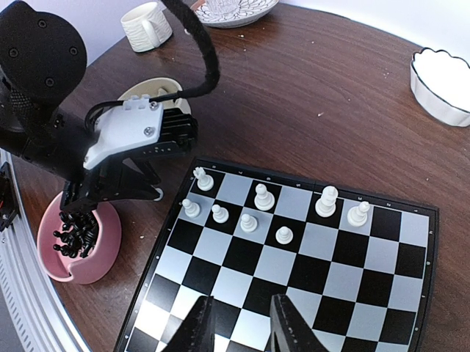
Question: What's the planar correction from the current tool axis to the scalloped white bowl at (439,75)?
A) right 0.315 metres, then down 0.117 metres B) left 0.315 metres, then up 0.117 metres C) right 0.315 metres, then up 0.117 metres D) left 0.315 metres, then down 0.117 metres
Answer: C

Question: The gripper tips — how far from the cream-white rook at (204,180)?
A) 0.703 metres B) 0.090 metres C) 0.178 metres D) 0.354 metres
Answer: C

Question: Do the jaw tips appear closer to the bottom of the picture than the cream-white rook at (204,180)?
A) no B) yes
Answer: B

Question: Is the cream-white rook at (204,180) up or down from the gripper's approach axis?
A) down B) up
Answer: A

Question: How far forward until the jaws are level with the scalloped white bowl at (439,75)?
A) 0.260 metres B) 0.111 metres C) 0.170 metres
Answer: A

